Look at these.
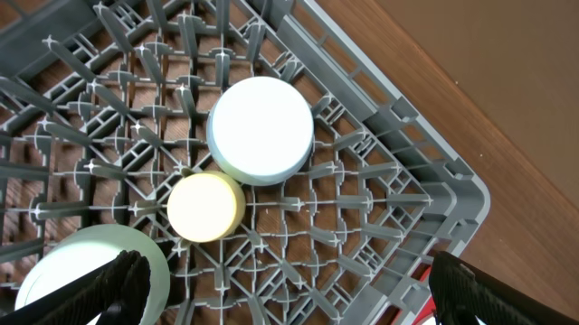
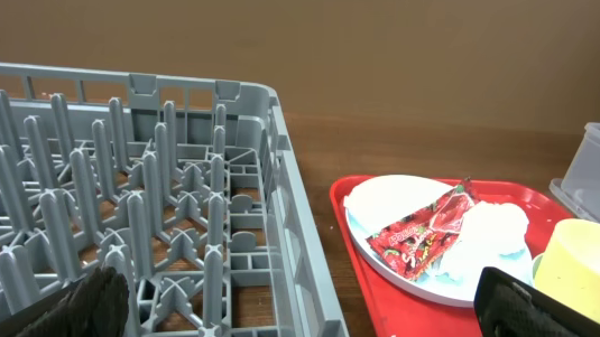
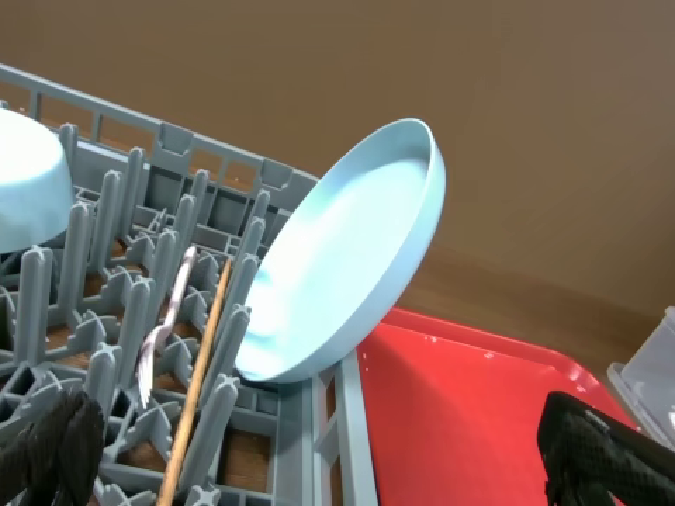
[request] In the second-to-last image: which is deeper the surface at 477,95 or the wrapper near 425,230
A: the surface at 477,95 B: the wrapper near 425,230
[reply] A
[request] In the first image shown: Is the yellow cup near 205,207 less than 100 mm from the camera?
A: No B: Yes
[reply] A
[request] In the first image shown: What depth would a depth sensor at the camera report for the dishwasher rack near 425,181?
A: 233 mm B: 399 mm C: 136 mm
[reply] B
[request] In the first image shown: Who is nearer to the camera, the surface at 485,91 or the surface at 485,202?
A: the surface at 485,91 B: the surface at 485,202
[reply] B
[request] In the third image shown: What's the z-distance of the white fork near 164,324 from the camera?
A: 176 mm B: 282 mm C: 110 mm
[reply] B
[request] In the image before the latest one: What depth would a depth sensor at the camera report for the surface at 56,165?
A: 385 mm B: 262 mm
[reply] A
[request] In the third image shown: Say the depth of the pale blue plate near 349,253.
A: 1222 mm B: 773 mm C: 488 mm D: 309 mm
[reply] D
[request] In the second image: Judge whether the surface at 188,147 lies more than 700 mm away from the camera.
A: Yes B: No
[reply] B
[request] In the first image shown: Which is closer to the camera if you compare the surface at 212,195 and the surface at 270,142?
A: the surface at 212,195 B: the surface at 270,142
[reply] A
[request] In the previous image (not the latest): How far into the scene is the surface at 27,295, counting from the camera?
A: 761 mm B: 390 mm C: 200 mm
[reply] C
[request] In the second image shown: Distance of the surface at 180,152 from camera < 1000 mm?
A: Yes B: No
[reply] A
